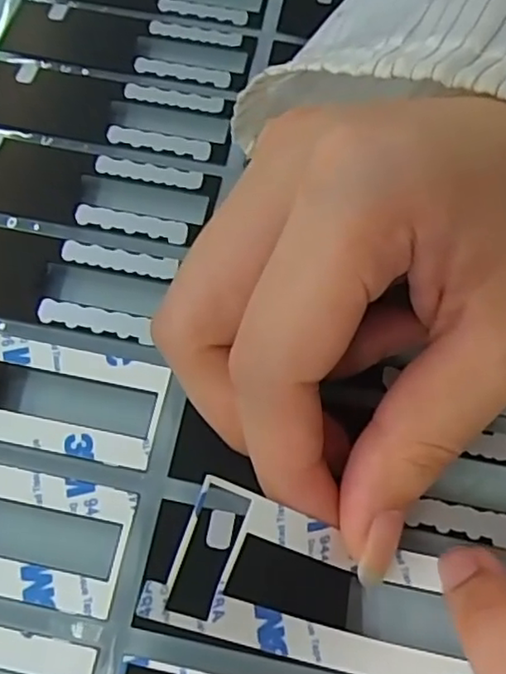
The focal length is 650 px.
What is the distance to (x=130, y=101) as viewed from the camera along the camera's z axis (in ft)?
0.685

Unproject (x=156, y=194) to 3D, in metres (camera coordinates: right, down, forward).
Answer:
(-0.029, -0.044, 0.195)

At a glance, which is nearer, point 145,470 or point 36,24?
point 145,470

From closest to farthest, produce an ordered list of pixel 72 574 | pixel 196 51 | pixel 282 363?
1. pixel 282 363
2. pixel 72 574
3. pixel 196 51

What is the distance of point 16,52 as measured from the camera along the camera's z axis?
216 mm

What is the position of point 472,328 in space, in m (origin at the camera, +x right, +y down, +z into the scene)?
(0.044, -0.002, 0.131)

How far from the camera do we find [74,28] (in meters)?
0.224

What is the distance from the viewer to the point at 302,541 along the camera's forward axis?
0.443ft

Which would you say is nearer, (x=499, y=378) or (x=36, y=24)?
(x=499, y=378)

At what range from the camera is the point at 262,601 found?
0.435 feet

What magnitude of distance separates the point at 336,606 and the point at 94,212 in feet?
0.401

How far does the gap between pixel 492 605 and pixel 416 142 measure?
3.44 inches

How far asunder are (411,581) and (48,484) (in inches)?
3.37

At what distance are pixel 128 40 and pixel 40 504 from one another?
0.162 metres

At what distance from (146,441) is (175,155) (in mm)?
92

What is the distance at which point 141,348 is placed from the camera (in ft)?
0.553

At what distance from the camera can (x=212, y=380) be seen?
0.140 metres

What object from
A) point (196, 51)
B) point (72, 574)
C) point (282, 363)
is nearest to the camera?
point (282, 363)

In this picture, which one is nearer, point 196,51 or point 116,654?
point 116,654

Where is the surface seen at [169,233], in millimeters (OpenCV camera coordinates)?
(-24, -30, 185)

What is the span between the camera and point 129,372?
0.539ft

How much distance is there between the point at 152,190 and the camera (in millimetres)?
194
